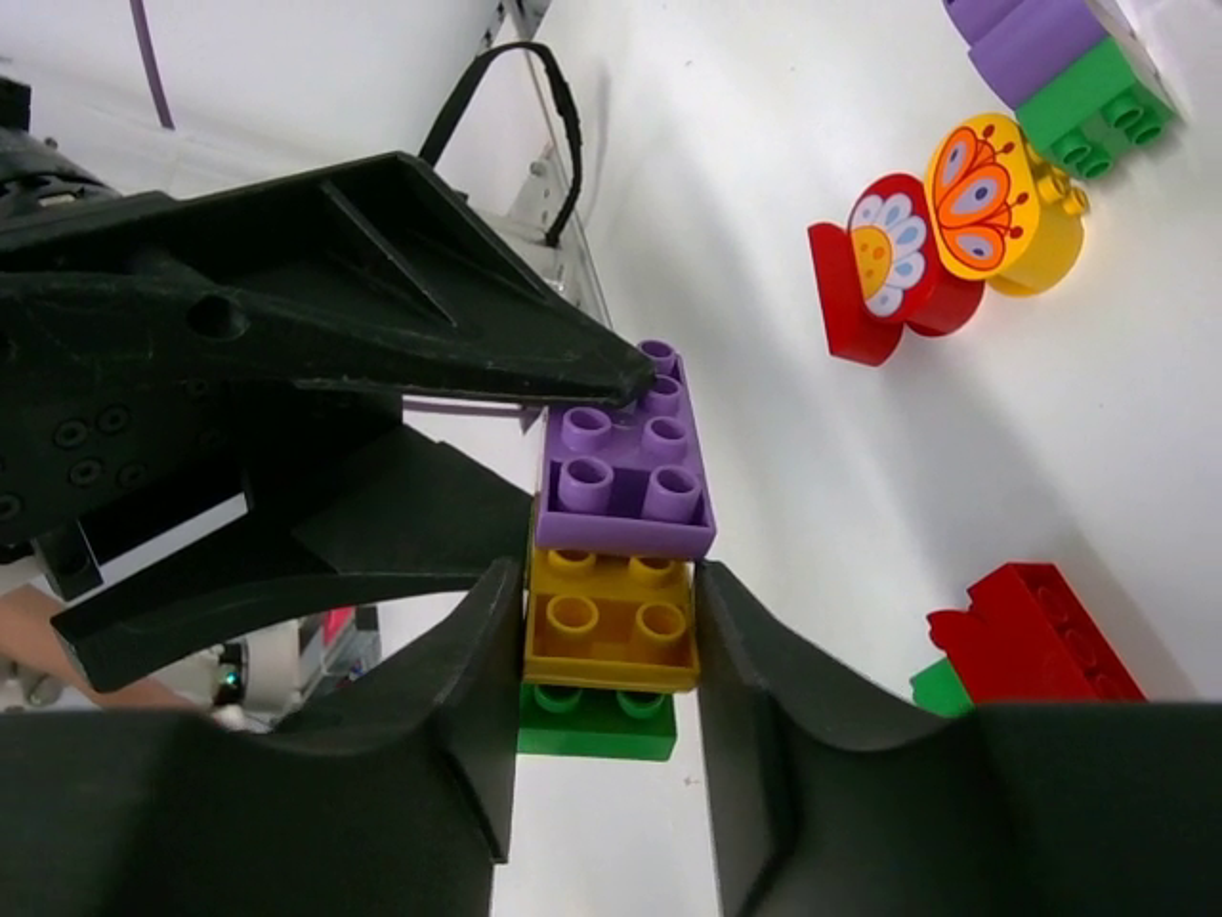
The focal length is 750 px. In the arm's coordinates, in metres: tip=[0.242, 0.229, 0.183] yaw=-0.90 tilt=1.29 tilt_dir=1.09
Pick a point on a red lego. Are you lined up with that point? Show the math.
Red lego: pixel (1024, 644)
Going straight down, the gripper lands at: (1035, 595)
Offset right in the picture ~ -0.005 m
Offset up in the picture ~ -0.016 m
Picture right, in the arm's axes = (cos(yaw), sin(yaw)) = (cos(-0.90), sin(-0.90)) = (0.622, -0.783)
Picture up, in the arm's axes = (-sin(yaw), cos(yaw)) = (0.783, 0.622)
Move = offset right * picture right + offset up * picture up = -0.005 * (0.622, -0.783) + (-0.016) * (0.783, 0.622) = (-0.016, -0.006) m
Target = tip + move = (0.242, 0.229) + (-0.016, -0.006) = (0.226, 0.223) m
Distance to move = sqrt((-0.016)**2 + (-0.006)**2) = 0.017 m
Lined up (within 0.02 m)? 0.017 < 0.02, so yes
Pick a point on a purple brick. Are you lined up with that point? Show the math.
Purple brick: pixel (625, 491)
Going straight down, the gripper lands at: (1035, 595)
Offset right in the picture ~ 0.010 m, after correcting for the viewing angle (in raw pixels, the point is left of the landing spot)
Offset up in the picture ~ 0.015 m
Picture right, in the arm's axes = (cos(yaw), sin(yaw)) = (cos(-0.90), sin(-0.90)) = (0.622, -0.783)
Picture up, in the arm's axes = (-sin(yaw), cos(yaw)) = (0.783, 0.622)
Move = offset right * picture right + offset up * picture up = 0.010 * (0.622, -0.783) + 0.015 * (0.783, 0.622) = (0.018, 0.001) m
Target = tip + move = (0.242, 0.229) + (0.018, 0.001) = (0.260, 0.230) m
Distance to move = sqrt(0.018**2 + 0.001**2) = 0.018 m
Lined up (within 0.02 m)? 0.018 < 0.02, so yes
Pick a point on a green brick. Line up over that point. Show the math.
Green brick: pixel (1104, 106)
Going straight down, the gripper lands at: (1035, 595)
Offset right in the picture ~ 0.049 m
Offset up in the picture ~ 0.144 m
Picture right, in the arm's axes = (cos(yaw), sin(yaw)) = (cos(-0.90), sin(-0.90)) = (0.622, -0.783)
Picture up, in the arm's axes = (-sin(yaw), cos(yaw)) = (0.783, 0.622)
Move = offset right * picture right + offset up * picture up = 0.049 * (0.622, -0.783) + 0.144 * (0.783, 0.622) = (0.143, 0.051) m
Target = tip + move = (0.242, 0.229) + (0.143, 0.051) = (0.385, 0.280) m
Distance to move = sqrt(0.143**2 + 0.051**2) = 0.152 m
Lined up before moving (within 0.02 m)? 0.152 >= 0.02, so no
